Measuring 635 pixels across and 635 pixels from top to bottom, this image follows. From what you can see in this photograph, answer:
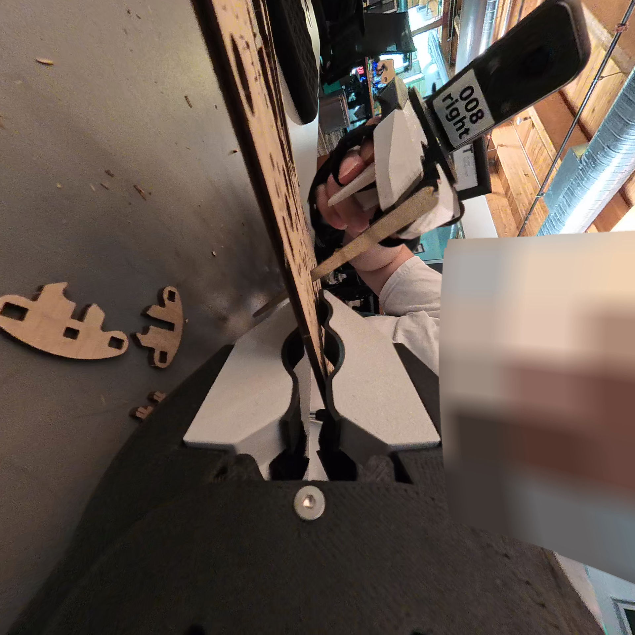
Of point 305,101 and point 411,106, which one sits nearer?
point 411,106

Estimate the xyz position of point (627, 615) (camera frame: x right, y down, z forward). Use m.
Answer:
(2.871, 2.758, 2.467)

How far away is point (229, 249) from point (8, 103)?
89mm

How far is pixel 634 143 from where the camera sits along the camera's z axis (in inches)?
83.55

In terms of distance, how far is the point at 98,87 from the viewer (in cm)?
8.9

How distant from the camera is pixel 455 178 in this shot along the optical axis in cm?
19.3

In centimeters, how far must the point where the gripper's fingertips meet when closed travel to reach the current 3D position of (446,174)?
12.9

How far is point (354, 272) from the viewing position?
2.058 metres

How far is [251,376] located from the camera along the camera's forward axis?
8.3cm

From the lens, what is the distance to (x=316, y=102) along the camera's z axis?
0.330 m

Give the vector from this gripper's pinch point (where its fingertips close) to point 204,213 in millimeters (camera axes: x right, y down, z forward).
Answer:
(-56, -38, -20)

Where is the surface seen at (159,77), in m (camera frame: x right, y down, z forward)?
(-0.068, -0.104, 0.115)

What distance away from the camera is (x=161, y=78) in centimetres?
11.6

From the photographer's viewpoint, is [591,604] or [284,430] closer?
[284,430]

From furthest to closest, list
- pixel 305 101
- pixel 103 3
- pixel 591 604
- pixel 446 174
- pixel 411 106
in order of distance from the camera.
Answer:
pixel 305 101 > pixel 591 604 > pixel 446 174 > pixel 411 106 > pixel 103 3

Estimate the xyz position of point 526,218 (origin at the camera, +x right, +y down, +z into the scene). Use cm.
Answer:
(366.8, -174.2, 468.6)

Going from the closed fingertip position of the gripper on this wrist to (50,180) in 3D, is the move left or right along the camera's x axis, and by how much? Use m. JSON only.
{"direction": "left", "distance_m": 0.073}

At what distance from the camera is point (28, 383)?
0.210ft

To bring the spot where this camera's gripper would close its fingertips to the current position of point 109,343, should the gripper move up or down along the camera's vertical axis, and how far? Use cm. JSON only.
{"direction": "down", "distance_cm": 2.2}

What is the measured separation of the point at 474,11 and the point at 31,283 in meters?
7.169

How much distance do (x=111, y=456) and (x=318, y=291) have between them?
0.098 metres

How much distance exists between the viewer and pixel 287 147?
0.110 metres

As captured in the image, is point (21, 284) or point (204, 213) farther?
point (204, 213)

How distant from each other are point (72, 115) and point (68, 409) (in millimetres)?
86

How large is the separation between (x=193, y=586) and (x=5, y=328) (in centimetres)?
6.7

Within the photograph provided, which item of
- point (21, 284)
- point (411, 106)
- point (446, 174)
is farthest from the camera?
point (446, 174)
